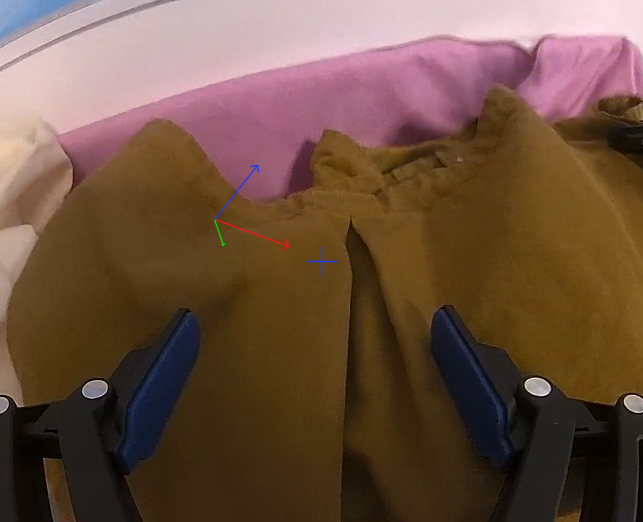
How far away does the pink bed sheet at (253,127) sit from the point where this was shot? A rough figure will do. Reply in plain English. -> 0.23 meters, roughly.
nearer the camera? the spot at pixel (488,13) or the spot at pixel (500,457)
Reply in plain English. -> The spot at pixel (500,457) sits closer.
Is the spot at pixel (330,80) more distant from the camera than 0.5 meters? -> no
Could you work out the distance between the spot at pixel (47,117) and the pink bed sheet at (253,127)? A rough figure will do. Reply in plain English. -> Best guess: 0.15 meters.
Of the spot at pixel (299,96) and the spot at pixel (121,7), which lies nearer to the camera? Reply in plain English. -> The spot at pixel (121,7), by the look of it.
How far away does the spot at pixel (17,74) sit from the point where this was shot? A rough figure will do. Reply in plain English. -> Estimated at 0.15 meters.
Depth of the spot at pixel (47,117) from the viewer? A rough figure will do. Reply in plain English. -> It's about 0.19 meters away.
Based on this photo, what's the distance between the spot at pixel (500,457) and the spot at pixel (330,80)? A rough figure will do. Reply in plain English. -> About 0.23 meters apart.
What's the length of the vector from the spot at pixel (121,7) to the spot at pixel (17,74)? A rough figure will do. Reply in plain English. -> They're about 0.08 meters apart.
